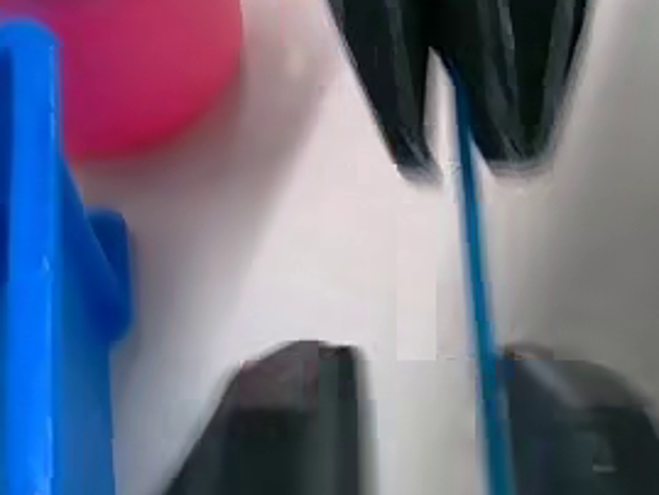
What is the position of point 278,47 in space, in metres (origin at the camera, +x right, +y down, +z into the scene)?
(-0.017, -0.066, 0.325)

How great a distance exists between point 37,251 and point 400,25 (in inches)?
4.48

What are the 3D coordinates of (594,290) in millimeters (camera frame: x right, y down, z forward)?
(73, 12, 262)

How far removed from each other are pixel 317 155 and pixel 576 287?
3.51 inches

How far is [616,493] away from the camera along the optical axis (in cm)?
6.5

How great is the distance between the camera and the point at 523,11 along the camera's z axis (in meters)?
0.095

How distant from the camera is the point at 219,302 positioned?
26.4 centimetres

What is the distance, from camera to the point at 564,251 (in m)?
0.270

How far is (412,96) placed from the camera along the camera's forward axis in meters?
0.103

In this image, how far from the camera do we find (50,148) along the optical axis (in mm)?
205

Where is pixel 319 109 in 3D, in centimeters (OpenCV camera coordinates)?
(-0.3, -4.3, 30.9)

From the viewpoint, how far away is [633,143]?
29.1 centimetres

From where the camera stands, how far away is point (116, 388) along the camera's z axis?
24.2 centimetres

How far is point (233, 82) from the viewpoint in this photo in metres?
0.317
